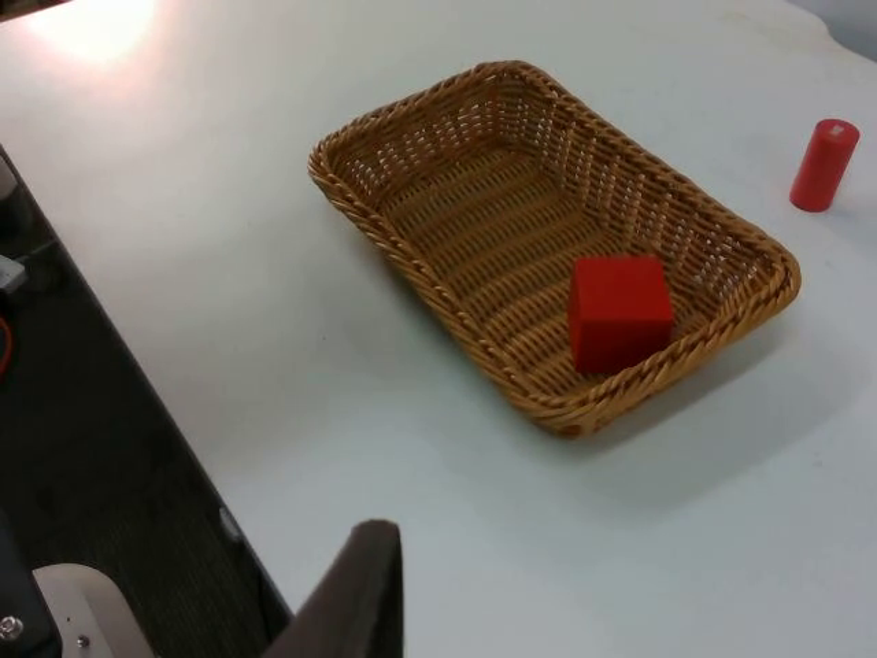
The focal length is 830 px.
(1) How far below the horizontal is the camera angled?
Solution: 46°
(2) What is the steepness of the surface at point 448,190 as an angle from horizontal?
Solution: 1°
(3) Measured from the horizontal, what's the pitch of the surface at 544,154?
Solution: 73°
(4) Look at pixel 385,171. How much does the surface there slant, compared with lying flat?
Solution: 64°
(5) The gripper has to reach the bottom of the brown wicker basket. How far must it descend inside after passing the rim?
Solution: 53 mm
